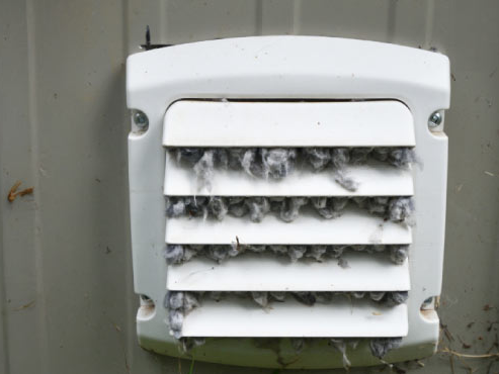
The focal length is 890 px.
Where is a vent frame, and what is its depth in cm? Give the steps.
Location: (287, 82)
Endpoints: (130, 149), (445, 173)
Size in pixels = sqrt((445 - 130)^2 + (173 - 149)^2) = 316 px
Actual size: about 17.3 cm
Distance from the camera = focal length * actual size / size in pixels = 890 * 17.3 / 316 = 48.7 cm
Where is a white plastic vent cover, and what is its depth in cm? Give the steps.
Location: (295, 121)
Endpoints: (267, 36), (310, 367)
Size in pixels = sqrt((310 - 267)^2 + (367 - 36)^2) = 334 px
Actual size: about 18.1 cm
Distance from the camera = focal length * actual size / size in pixels = 890 * 18.1 / 334 = 48.2 cm
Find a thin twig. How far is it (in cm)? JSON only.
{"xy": [480, 355], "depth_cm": 56.4}
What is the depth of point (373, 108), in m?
0.467
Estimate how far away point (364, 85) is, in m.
0.477
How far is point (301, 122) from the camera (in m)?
0.463
